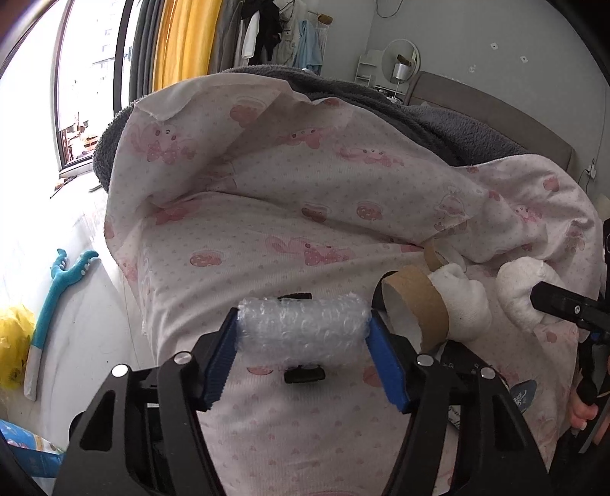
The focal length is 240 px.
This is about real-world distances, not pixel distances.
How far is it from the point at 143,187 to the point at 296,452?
0.238m

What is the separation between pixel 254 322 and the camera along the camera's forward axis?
0.106 meters

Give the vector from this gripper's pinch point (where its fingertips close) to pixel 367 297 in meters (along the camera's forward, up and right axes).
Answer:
(0.040, 0.001, 0.049)

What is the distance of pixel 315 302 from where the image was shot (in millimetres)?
116

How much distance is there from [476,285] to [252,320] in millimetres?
137

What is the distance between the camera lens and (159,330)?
5.86 inches

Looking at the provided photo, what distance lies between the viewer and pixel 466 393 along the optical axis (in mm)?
56

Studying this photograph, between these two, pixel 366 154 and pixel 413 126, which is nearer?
pixel 366 154

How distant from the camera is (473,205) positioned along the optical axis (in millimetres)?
233

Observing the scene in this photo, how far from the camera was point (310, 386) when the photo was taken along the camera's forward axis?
113 mm

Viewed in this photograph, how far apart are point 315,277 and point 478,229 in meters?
0.236

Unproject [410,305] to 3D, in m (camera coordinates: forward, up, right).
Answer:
(0.115, -0.028, 0.058)

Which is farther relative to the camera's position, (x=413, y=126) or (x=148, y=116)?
(x=413, y=126)

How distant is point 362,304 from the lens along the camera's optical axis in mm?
113

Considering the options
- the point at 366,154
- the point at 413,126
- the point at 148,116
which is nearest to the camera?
the point at 148,116

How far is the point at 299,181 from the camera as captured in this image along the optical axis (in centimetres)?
23.4

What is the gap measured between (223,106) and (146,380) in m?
0.219

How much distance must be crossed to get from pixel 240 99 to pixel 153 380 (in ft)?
0.741

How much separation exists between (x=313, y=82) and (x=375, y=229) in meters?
0.208

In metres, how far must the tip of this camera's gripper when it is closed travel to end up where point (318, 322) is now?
0.026

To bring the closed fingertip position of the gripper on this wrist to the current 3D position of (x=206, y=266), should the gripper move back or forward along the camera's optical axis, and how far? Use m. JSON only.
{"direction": "forward", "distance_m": 0.044}

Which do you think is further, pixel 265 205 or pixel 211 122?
pixel 265 205

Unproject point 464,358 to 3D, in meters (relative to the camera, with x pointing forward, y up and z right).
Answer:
(0.115, -0.069, 0.106)

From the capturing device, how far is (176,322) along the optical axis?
0.142 metres

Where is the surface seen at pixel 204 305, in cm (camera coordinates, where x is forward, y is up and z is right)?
(14.9, -3.6, -6.8)

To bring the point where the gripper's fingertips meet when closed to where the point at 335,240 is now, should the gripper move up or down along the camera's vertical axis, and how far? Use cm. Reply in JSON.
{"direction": "up", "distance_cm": 4.7}

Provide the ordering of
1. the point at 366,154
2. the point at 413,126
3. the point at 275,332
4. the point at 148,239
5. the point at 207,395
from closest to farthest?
the point at 207,395
the point at 275,332
the point at 148,239
the point at 366,154
the point at 413,126
